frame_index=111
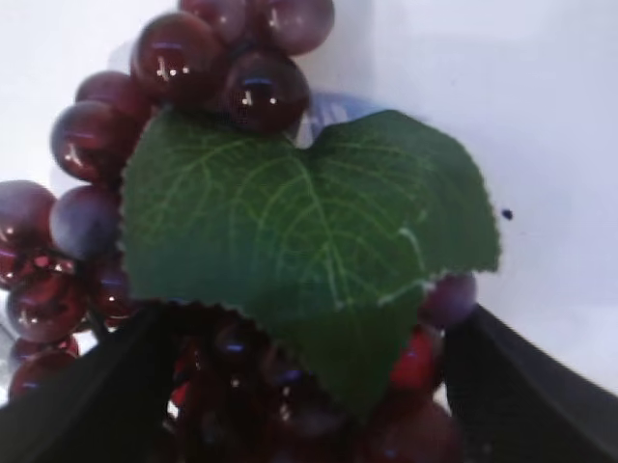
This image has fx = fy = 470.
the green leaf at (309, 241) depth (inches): 3
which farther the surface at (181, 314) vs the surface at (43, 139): surface at (43, 139)
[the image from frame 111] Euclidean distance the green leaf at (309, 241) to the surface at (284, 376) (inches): 1
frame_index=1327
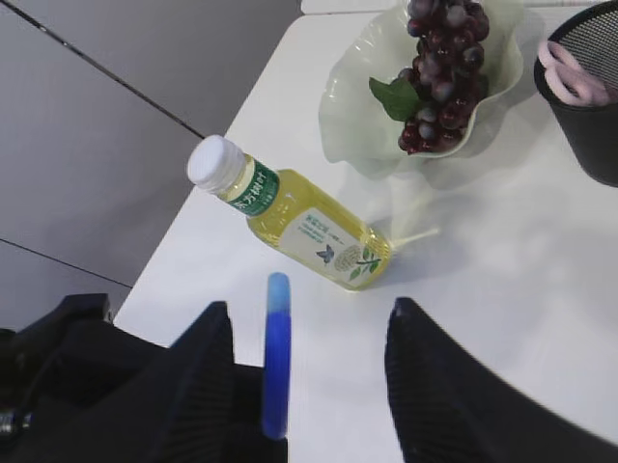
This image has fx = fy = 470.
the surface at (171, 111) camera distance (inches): 43
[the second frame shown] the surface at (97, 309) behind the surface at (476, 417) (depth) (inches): 5
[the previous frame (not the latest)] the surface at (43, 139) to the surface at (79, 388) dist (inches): 4
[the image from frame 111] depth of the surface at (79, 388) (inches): 3
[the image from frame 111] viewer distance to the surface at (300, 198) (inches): 3
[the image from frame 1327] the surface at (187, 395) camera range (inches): 3
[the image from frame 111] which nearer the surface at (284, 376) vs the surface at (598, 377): surface at (284, 376)
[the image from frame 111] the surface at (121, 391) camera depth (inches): 4
